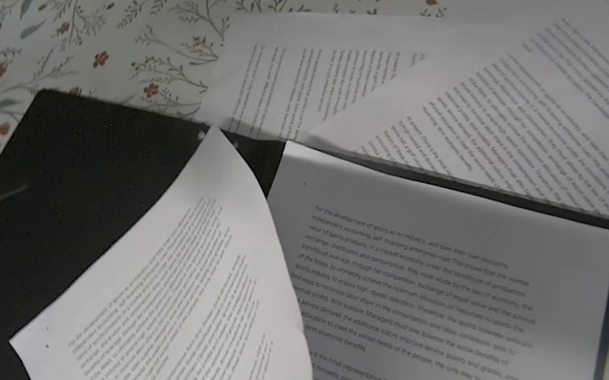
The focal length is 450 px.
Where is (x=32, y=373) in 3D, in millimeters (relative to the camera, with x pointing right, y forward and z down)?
(-189, 317, 121)

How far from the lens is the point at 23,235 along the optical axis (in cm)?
37.5

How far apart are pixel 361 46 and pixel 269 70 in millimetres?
76

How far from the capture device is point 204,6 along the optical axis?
437 mm

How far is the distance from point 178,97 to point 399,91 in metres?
0.186

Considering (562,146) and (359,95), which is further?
(359,95)

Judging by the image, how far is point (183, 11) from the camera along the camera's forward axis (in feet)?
1.452

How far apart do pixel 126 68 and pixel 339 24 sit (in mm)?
196

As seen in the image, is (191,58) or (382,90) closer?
(382,90)

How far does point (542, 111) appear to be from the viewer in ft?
0.982

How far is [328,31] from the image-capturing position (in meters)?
0.383

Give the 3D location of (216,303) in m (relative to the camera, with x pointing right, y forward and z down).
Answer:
(-0.059, 0.303, 0.072)

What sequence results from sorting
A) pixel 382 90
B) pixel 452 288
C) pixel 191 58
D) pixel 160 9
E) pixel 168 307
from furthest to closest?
pixel 160 9, pixel 191 58, pixel 382 90, pixel 168 307, pixel 452 288

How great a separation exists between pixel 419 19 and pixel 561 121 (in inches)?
5.24

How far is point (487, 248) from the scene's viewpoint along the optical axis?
269 mm

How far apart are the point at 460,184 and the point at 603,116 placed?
4.00 inches

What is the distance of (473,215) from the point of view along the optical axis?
0.920 feet

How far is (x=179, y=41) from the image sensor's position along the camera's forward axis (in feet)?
1.398

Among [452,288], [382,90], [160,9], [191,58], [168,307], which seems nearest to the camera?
[452,288]

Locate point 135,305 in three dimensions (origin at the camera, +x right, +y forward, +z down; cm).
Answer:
(-11.7, 31.7, 7.7)

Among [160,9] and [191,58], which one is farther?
[160,9]

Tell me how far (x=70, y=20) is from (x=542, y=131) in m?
0.448

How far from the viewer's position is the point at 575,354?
23.2cm
